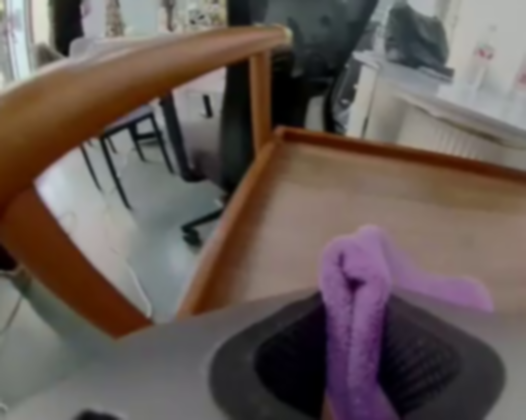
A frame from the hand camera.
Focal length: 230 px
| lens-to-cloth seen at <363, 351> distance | 3.5 inches. |
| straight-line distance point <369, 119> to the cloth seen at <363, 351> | 40.3 inches. |
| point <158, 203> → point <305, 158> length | 46.4 inches. |
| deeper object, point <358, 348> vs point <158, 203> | Point <158, 203>. |
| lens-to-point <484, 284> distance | 5.0 inches. |
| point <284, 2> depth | 14.1 inches. |
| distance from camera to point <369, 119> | 35.1 inches. |
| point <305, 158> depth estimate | 10.3 inches. |
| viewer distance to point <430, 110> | 9.1 inches. |
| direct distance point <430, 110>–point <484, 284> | 9.3 inches. |
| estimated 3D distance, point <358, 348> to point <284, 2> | 21.7 inches. |
